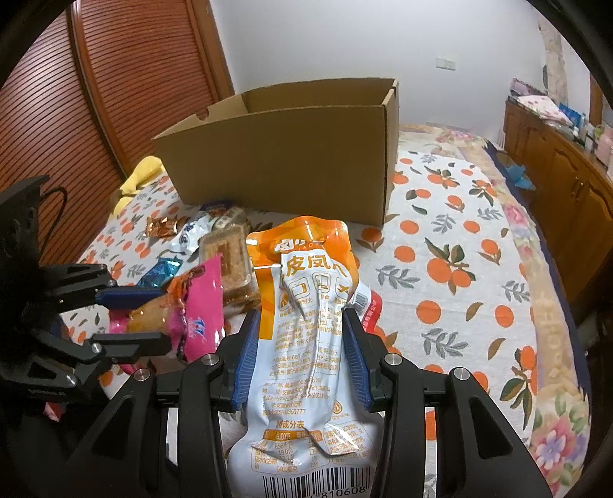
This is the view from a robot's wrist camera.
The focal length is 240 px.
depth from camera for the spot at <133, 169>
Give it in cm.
74.7
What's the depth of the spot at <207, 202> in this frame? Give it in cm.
31.5
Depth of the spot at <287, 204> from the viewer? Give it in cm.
26.0
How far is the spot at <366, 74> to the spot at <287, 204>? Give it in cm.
195.1
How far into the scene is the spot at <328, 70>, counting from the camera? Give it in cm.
153.9
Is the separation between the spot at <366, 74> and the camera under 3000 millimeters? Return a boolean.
true
